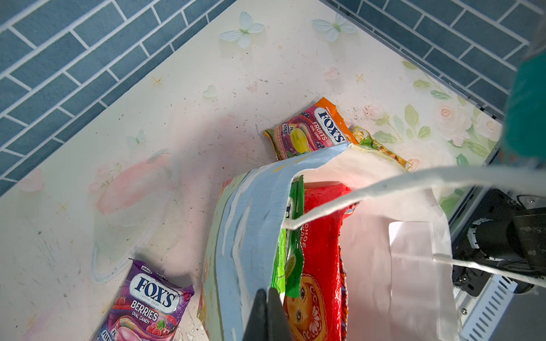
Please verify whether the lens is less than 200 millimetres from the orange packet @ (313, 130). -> no
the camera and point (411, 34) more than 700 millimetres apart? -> no
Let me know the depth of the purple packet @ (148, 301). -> I'd estimate 328 millimetres.
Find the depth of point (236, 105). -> The camera is 440 millimetres from point (236, 105).
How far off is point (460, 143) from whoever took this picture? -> I'd estimate 417 millimetres.
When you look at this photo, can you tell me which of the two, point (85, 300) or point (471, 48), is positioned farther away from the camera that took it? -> Point (471, 48) is the more distant one.
